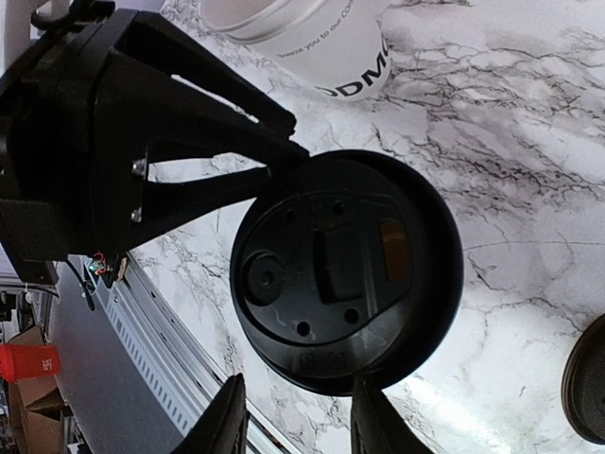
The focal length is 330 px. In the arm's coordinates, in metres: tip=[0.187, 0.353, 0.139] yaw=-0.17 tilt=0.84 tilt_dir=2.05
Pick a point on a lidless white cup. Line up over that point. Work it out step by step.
Lidless white cup: pixel (328, 42)
Spot straight below the gripper: (310, 383)
Error right in the picture: about -0.006 m (measured parallel to the ground, though from here the point appears right of the landing spot)
Error up in the picture: about 0.163 m
Picture right, in the arm's axes = (cos(yaw), sin(yaw)) = (cos(-0.17), sin(-0.17)) = (0.986, -0.169)
Picture up, in the arm's axes = (-sin(yaw), cos(yaw)) = (0.169, 0.986)
Move = error right * picture right + error up * picture up = -0.006 * (0.986, -0.169) + 0.163 * (0.169, 0.986) = (0.022, 0.162) m
Target = tip + move = (0.187, 0.353) + (0.022, 0.162) = (0.209, 0.515) m
Length of the move = sqrt(0.022^2 + 0.162^2) = 0.163 m
Already lined up (within 0.02 m)? 0.163 >= 0.02, so no
